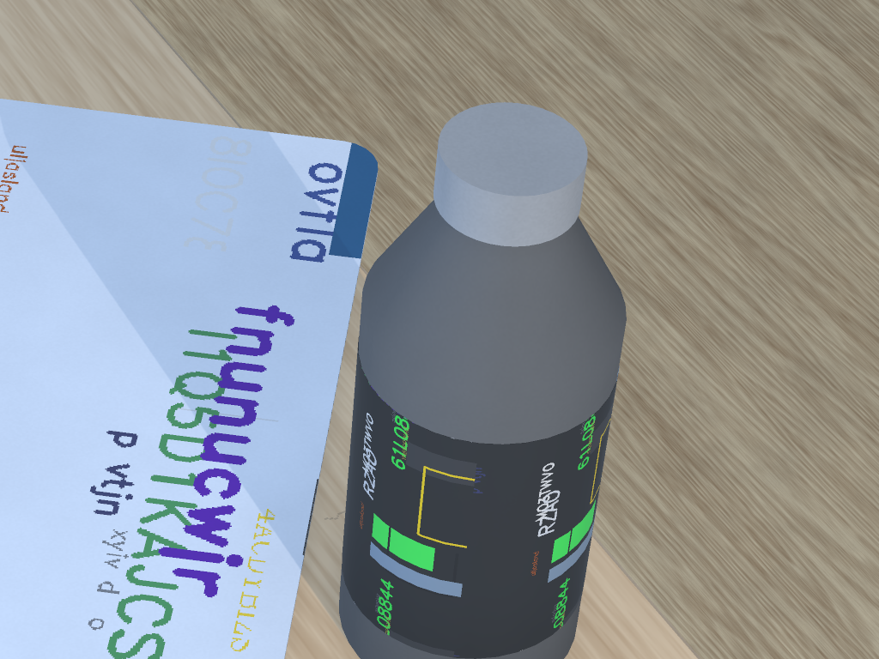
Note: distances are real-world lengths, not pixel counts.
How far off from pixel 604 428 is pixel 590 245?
43mm

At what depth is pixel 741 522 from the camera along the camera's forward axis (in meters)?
1.92

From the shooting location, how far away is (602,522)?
75.14 inches

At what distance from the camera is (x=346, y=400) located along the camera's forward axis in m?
0.69

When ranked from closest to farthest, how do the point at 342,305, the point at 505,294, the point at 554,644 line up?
the point at 505,294 → the point at 554,644 → the point at 342,305

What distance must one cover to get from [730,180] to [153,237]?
150.1cm

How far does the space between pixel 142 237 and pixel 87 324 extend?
0.122ft

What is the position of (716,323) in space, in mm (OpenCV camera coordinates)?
(207, -4, 2071)

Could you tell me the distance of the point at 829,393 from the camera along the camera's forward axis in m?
2.02

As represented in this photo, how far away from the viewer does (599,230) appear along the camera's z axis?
214.2cm

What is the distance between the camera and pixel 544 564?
60.1cm

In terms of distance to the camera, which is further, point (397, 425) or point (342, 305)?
point (342, 305)

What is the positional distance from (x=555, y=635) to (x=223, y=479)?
3.79 inches

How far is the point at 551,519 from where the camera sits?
592 millimetres

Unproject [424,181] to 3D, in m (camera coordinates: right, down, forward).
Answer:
(-0.012, -0.116, 2.170)

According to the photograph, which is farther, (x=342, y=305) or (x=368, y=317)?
(x=342, y=305)

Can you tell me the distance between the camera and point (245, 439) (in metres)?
0.68

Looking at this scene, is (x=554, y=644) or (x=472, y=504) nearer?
(x=472, y=504)

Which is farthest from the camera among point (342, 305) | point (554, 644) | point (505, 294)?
point (342, 305)

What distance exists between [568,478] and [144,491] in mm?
126

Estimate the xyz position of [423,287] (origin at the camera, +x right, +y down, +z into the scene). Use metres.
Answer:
(-0.003, -0.008, 0.562)

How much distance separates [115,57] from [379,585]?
9.44 inches

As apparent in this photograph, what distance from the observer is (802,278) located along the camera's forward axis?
2117mm
